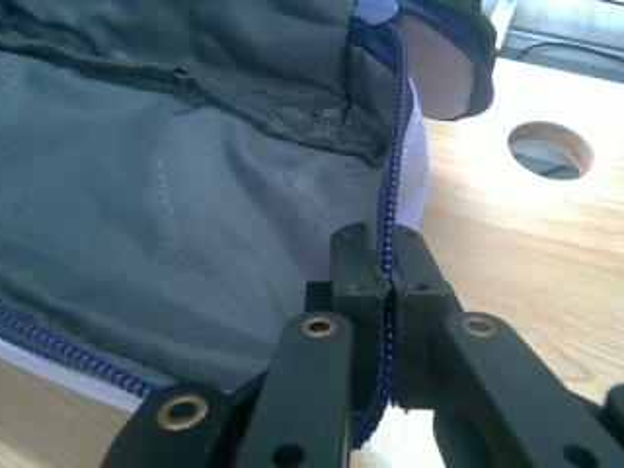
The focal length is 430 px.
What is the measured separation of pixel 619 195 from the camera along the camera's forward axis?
221 mm

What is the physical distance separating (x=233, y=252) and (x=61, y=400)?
108 mm

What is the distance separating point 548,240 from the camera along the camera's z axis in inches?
8.12

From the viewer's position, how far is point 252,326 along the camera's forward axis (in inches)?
4.32

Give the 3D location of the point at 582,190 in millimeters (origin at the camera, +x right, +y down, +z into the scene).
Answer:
(149, -24, 224)

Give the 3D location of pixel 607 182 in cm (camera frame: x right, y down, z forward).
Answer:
(16.6, -2.9, 22.7)

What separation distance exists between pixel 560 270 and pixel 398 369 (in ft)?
0.516

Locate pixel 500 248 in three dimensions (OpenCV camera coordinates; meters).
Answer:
(0.094, 0.007, 0.205)

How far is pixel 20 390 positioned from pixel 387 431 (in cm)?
14.7

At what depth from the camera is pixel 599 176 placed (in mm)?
229

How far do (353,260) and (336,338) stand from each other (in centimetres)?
2.5

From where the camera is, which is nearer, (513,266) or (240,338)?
(240,338)

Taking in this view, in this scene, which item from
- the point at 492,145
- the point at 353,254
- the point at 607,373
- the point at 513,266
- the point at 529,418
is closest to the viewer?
the point at 529,418

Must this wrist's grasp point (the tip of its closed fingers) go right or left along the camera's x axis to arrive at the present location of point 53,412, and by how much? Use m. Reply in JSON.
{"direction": "left", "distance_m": 0.117}

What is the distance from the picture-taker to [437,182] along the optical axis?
0.762 ft

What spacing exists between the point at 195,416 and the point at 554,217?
21.6 cm

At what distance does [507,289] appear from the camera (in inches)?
7.56

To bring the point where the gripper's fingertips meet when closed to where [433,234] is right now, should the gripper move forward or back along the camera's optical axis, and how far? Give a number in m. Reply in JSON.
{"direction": "forward", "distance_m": 0.100}

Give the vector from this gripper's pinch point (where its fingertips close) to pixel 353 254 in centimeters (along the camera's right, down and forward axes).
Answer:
(-0.6, -0.2, -2.0)

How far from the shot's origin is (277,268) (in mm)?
126

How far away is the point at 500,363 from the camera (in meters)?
0.060

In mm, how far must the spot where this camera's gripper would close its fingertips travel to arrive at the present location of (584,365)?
125

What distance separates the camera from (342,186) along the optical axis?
0.150 metres

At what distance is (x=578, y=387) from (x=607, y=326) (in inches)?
1.33

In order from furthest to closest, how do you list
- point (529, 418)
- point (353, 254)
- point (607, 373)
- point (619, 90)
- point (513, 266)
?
point (619, 90), point (513, 266), point (607, 373), point (353, 254), point (529, 418)

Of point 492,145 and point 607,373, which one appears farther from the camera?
point 492,145
